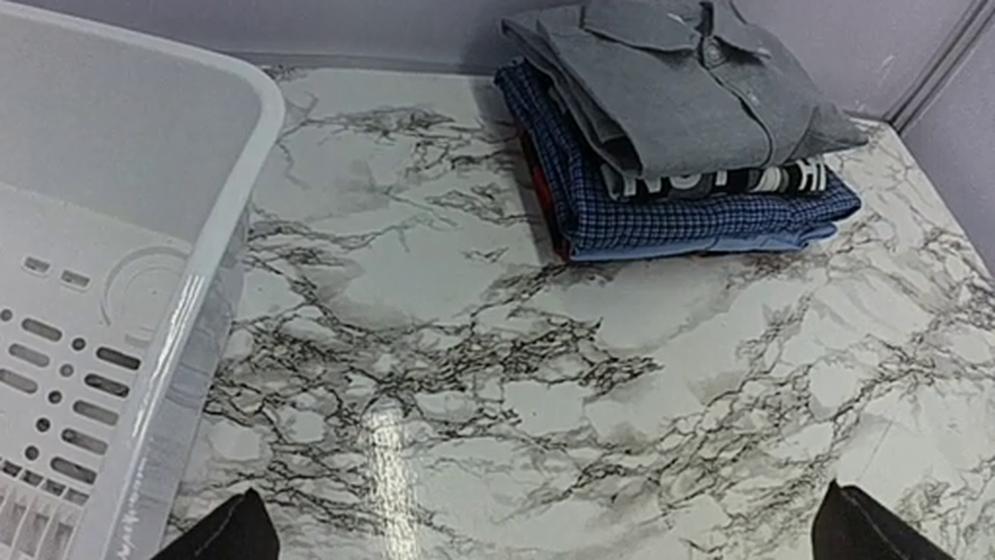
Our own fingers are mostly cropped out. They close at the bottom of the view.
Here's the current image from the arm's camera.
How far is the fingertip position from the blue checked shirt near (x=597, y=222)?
37.0 centimetres
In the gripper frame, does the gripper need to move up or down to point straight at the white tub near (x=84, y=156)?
down
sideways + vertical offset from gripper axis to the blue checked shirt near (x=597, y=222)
right: 3.9 centimetres, down: 12.0 centimetres
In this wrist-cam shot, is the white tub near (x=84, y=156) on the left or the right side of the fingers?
left
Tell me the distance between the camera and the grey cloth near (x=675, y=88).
47.2 centimetres
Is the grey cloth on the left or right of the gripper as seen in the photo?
right
